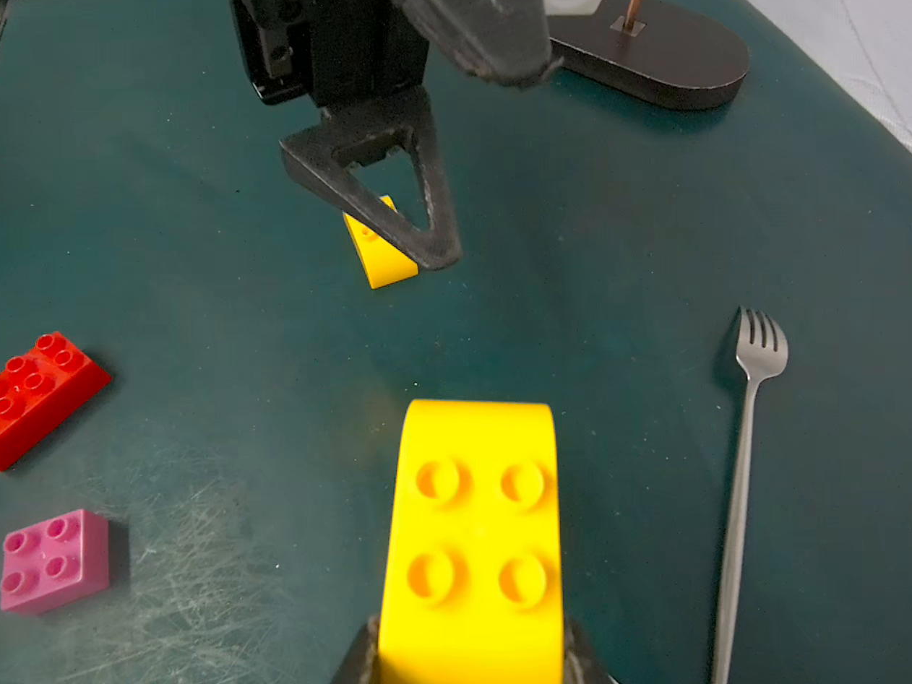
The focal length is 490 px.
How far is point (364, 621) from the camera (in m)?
0.222
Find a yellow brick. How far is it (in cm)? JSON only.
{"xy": [472, 586], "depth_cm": 8.9}
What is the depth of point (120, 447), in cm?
25.7
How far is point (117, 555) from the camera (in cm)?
23.2
